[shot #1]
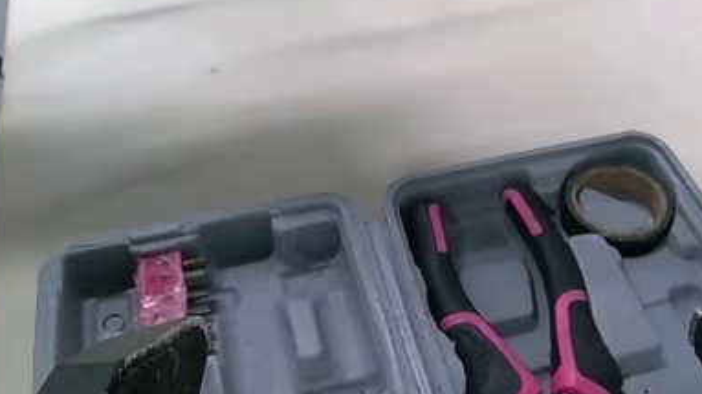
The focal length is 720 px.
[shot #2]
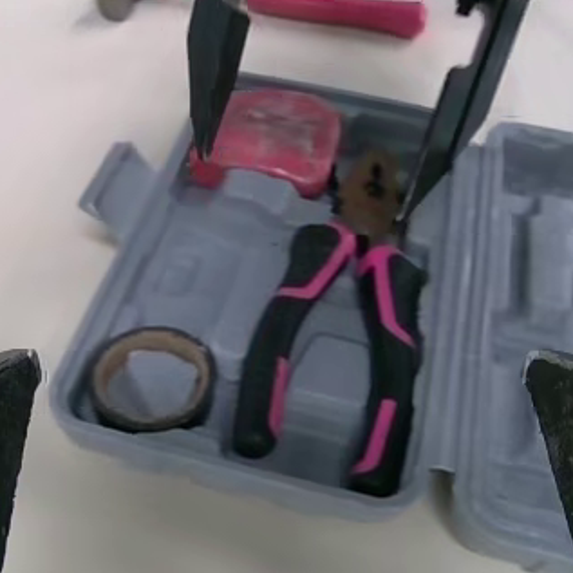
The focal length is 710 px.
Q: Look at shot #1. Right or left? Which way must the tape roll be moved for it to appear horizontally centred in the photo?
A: left
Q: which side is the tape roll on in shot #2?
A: left
